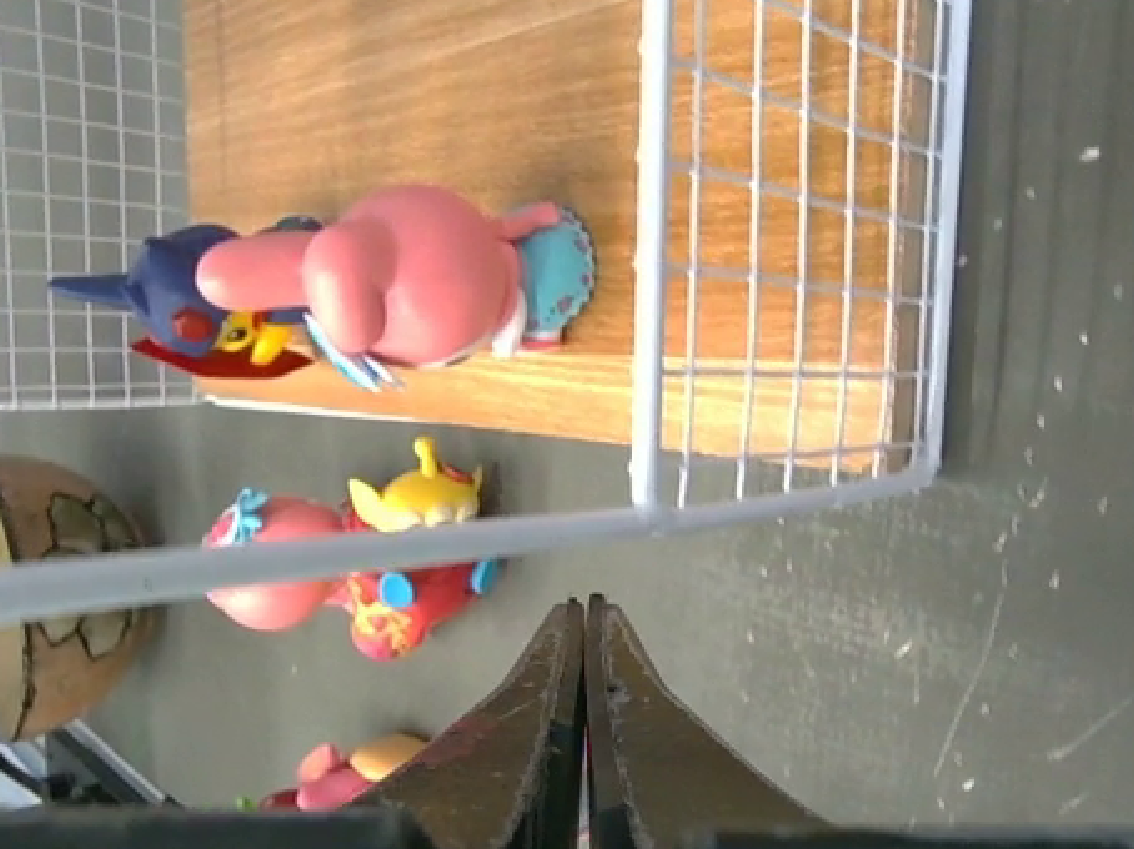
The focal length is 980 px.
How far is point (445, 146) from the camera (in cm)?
25.7
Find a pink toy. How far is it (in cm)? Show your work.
Pixel: (420, 280)
Opposite edges: (377, 193), (417, 366)
Size in pixels = √((417 − 377)² + (366 − 193)²) = 178 px
Physical size ≈ 3.5 cm
Distance from the camera = focal length × physical size ÷ size in pixels = 980 × 3.5 ÷ 178 = 19.3 cm
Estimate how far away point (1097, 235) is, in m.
0.16
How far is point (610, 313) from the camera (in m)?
0.22
